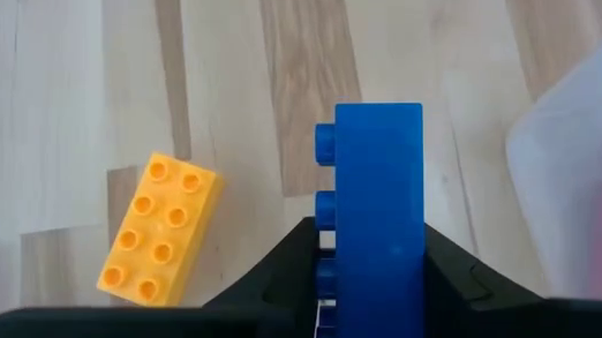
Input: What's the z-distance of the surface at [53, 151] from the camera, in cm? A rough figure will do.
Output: Approx. 20 cm.
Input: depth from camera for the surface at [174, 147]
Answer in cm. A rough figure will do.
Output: Approx. 19 cm.
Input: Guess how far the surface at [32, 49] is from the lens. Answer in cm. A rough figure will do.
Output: Approx. 21 cm.
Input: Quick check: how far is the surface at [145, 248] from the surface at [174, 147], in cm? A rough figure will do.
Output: Approx. 5 cm.
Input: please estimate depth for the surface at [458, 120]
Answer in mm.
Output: Approx. 188 mm.
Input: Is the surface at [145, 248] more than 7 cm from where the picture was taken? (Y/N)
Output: Y.
